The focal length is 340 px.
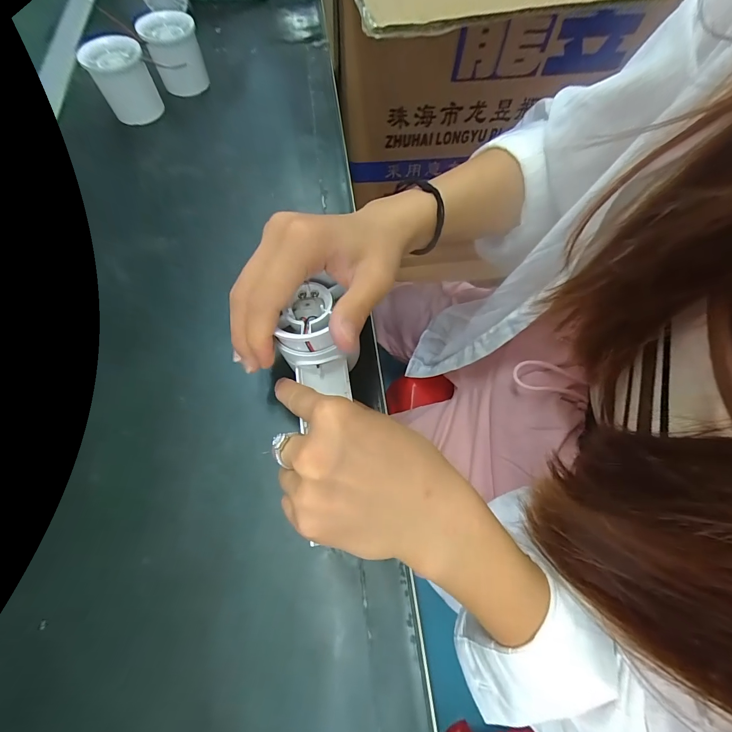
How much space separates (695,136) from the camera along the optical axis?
5.84 inches

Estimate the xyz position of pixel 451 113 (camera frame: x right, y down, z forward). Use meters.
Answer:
(0.115, -0.340, 0.460)

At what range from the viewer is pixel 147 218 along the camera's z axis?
0.308 metres

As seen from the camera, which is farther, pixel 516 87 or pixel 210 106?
pixel 516 87

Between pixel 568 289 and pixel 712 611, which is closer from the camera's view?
pixel 712 611

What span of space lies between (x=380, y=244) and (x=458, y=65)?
0.369 meters

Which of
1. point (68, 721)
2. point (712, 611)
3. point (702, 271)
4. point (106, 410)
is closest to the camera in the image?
point (712, 611)

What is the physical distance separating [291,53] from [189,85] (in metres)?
0.145

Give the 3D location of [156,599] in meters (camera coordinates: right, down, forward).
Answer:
(-0.124, 0.138, 0.201)

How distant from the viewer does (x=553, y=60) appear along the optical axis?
416mm

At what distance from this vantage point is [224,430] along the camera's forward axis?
0.244 m

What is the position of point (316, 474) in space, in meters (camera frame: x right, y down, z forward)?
(-0.022, 0.049, 0.153)

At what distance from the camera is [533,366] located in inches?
13.06

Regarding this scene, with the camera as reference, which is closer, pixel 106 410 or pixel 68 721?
pixel 68 721

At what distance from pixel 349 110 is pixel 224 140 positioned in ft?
0.611

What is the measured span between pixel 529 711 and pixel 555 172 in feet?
1.118

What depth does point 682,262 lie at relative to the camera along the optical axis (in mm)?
149

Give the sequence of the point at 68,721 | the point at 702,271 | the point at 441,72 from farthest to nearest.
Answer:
the point at 441,72, the point at 68,721, the point at 702,271

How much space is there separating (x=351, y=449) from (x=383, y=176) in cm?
51.0

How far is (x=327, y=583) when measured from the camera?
0.205 meters

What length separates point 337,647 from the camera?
192 mm

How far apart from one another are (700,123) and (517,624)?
0.818 ft

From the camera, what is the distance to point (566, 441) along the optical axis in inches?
11.80
